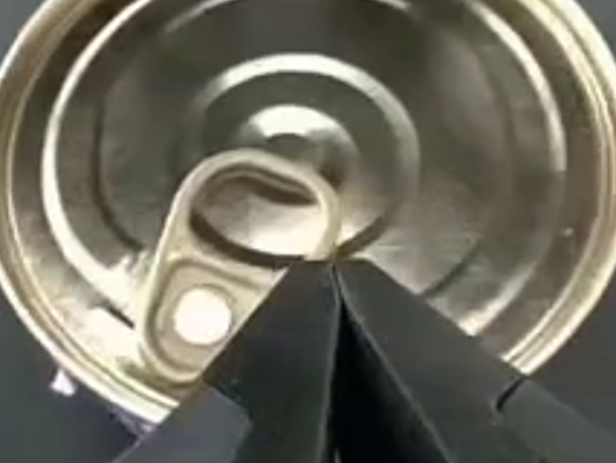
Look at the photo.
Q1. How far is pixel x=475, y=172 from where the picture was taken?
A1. approx. 12.2 cm

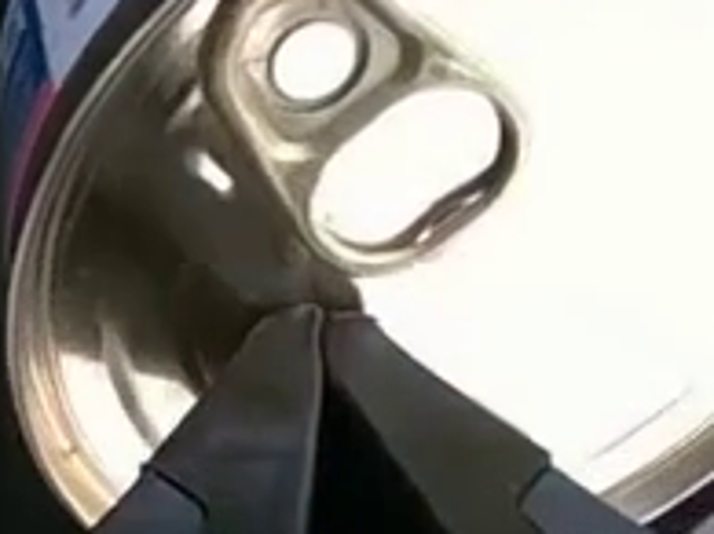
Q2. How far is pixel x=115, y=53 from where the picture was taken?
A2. approx. 10.1 cm

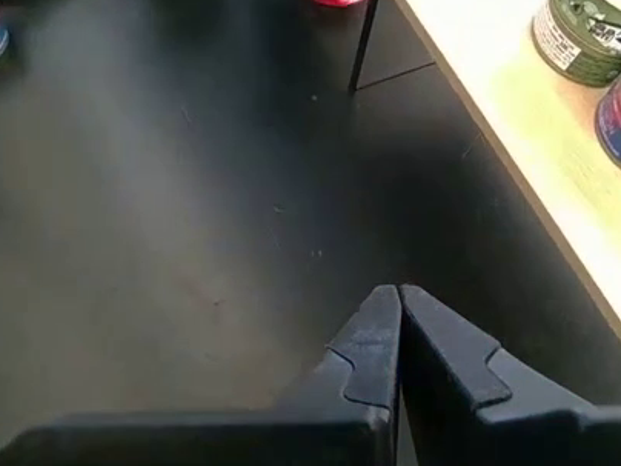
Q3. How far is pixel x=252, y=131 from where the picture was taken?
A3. approx. 48.5 cm

